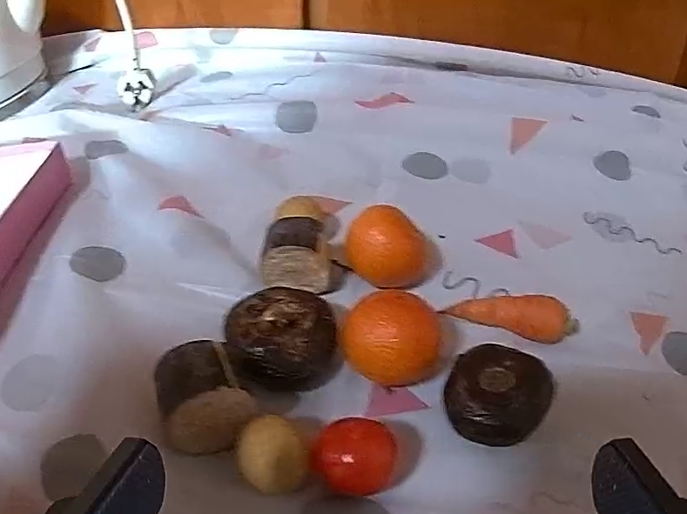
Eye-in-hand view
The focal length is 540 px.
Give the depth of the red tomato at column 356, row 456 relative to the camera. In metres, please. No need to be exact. Around 0.16 m.
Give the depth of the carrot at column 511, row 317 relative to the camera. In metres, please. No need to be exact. Around 0.23 m.
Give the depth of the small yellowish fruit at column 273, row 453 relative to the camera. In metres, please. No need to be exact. Around 0.16 m.
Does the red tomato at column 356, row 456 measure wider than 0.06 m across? no
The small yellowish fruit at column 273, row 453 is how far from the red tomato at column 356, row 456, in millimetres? They're about 26 mm apart.
